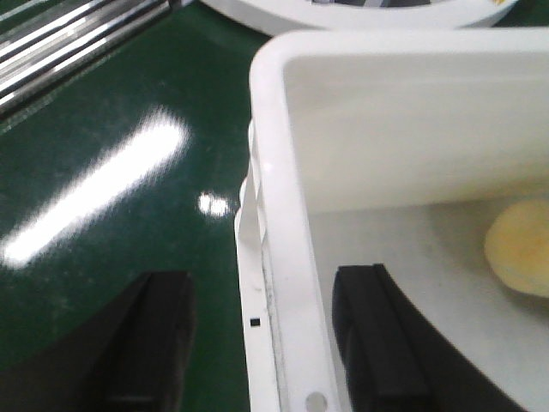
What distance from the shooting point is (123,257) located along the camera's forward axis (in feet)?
1.205

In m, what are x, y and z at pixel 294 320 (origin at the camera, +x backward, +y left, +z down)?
(-0.134, -0.010, 0.041)

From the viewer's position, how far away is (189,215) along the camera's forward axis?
0.387 m

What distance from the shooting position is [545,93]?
22.8 cm

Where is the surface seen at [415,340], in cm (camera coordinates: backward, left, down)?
(-8.1, -2.9, 2.9)

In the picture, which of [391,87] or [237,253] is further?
[237,253]

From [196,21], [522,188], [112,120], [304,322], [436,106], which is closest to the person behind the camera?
[304,322]

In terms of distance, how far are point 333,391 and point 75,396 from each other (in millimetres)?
84

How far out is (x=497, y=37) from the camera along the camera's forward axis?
19.4 cm

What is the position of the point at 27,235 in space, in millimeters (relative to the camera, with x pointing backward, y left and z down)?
(-367, 203, 40)

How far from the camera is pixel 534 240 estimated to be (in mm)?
314

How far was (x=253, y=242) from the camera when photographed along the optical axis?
36.3 cm

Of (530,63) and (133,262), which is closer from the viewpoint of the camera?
(530,63)

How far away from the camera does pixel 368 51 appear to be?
185 millimetres

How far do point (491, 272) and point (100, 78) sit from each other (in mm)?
413

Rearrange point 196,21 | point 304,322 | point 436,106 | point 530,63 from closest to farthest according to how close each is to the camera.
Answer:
point 304,322
point 530,63
point 436,106
point 196,21

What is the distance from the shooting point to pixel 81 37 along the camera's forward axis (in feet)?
1.475

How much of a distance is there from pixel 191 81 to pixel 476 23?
0.295 metres

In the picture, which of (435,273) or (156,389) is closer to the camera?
(156,389)

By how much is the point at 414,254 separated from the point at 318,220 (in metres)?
0.088

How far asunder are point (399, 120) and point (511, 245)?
169mm

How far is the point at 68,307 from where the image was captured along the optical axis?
1.137 ft

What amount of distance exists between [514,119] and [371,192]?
11.7cm
